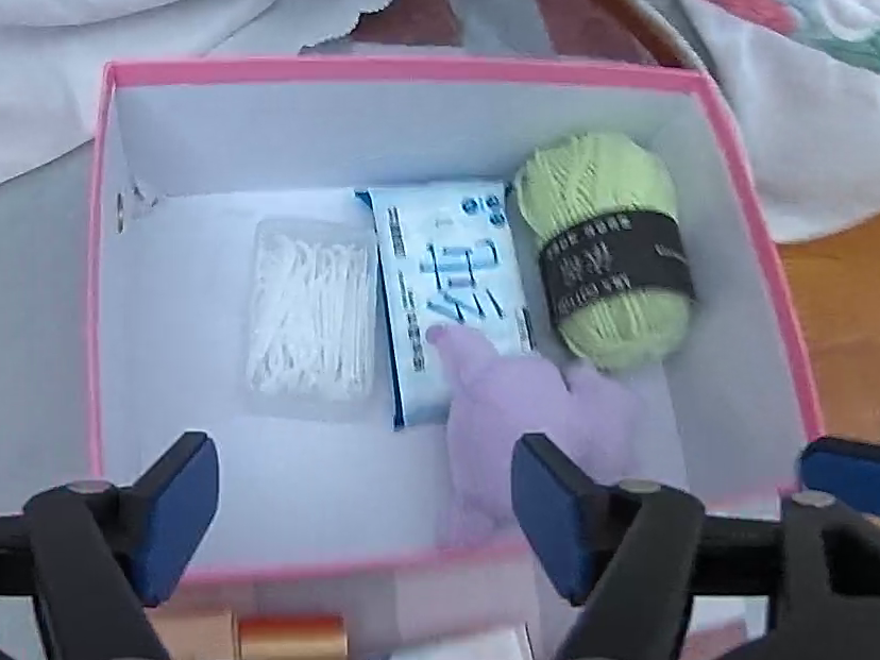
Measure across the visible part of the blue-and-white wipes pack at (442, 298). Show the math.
Physical size ≈ 6.9 cm
Endpoints: (385, 308), (523, 286)
Size in the image = sqrt((523 - 385)^2 + (308 - 286)^2) = 140 px
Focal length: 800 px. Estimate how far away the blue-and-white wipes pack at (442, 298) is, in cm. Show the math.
Distance from the camera = focal length * physical size / size in the image = 800 * 6.9 / 140 = 39.4 cm
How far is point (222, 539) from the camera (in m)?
0.339
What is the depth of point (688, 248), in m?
0.386
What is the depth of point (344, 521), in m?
0.351
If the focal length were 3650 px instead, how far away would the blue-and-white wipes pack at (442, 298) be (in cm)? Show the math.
Distance from the camera = focal length * physical size / size in the image = 3650 * 6.9 / 140 = 179.9 cm
